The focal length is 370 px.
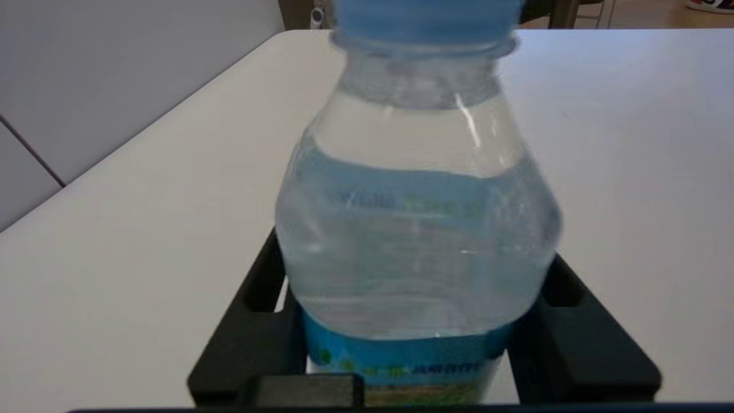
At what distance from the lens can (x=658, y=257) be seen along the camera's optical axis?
212mm

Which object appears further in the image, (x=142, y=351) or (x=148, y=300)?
(x=148, y=300)

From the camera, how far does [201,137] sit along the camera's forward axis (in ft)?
1.243

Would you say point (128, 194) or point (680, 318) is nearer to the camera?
point (680, 318)

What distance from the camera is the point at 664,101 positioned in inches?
12.73

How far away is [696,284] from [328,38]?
508 mm

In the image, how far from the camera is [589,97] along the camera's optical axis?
343mm

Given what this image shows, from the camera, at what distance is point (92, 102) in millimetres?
348

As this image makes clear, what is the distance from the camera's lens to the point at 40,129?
315 millimetres

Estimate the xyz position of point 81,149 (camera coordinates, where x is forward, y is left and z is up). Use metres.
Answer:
(0.349, 0.278, 0.059)

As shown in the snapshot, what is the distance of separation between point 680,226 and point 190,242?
32.6cm

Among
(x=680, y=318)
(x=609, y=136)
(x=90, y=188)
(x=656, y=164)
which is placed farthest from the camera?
(x=90, y=188)

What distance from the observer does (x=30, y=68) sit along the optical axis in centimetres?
30.0

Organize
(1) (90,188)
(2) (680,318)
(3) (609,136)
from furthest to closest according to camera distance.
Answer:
(1) (90,188)
(3) (609,136)
(2) (680,318)

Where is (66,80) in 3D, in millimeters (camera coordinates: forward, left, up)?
(325, 272, 116)

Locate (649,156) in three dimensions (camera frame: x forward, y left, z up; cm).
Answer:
(27.5, -20.8, 4.1)

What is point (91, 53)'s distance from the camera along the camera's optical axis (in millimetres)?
339

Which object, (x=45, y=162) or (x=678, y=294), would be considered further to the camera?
(x=45, y=162)

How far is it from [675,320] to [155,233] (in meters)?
0.336

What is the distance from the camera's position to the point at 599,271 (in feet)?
0.691

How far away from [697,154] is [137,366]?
0.397 meters

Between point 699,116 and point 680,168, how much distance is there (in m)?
0.080

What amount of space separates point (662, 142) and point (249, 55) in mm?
503
